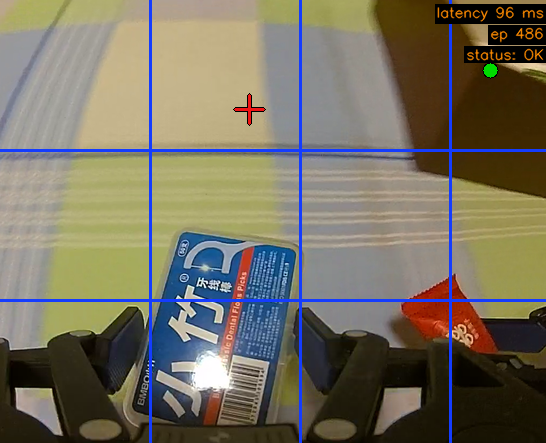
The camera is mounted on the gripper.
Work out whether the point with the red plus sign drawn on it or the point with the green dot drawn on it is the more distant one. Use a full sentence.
Of the point with the red plus sign drawn on it and the point with the green dot drawn on it, the more distant from the viewpoint is the point with the red plus sign drawn on it.
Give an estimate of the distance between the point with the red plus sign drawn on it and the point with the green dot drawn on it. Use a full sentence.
From the point with the red plus sign drawn on it to the point with the green dot drawn on it it is 18.7 cm.
